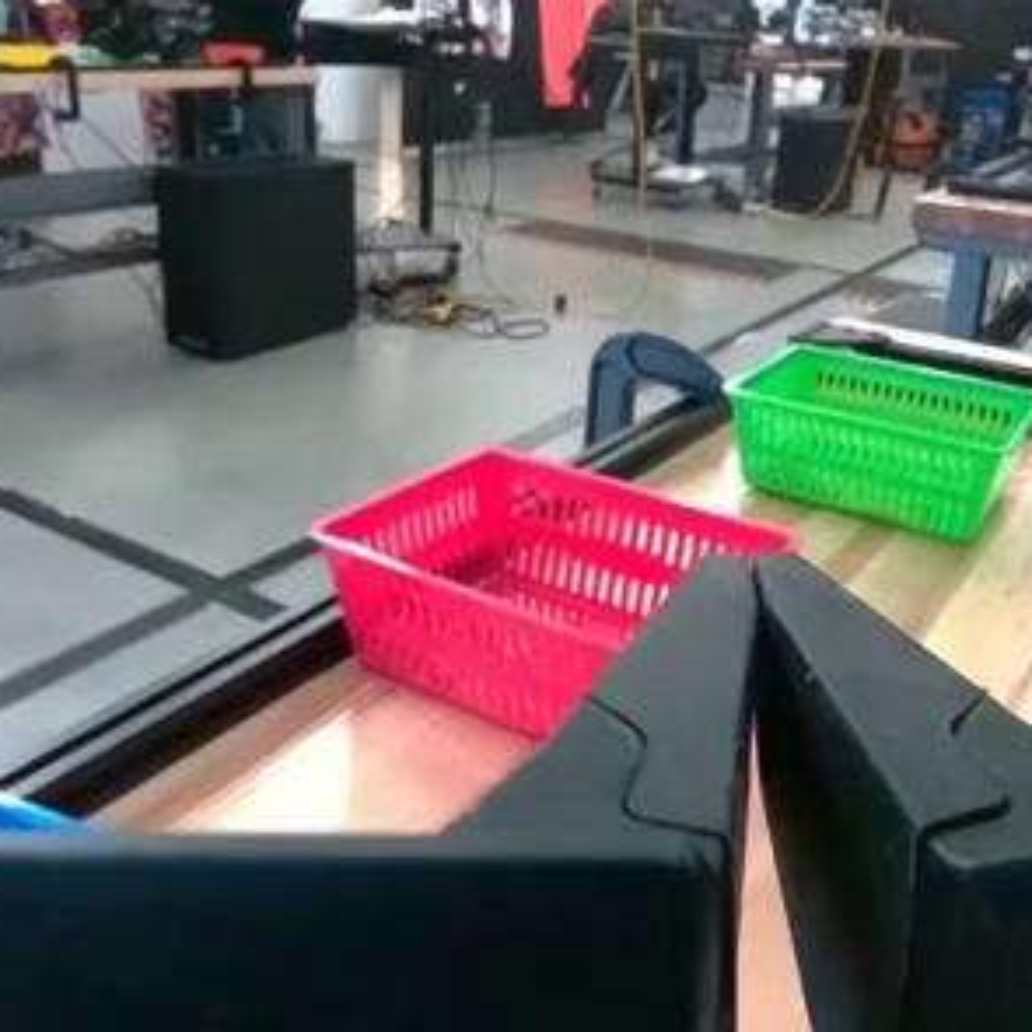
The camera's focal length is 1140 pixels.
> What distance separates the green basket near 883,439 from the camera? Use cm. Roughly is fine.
Approximately 57 cm.
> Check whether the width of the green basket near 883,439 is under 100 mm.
No
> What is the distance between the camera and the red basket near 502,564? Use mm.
I'd estimate 488 mm.
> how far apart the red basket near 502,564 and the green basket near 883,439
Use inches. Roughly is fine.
It comes to 8 in.
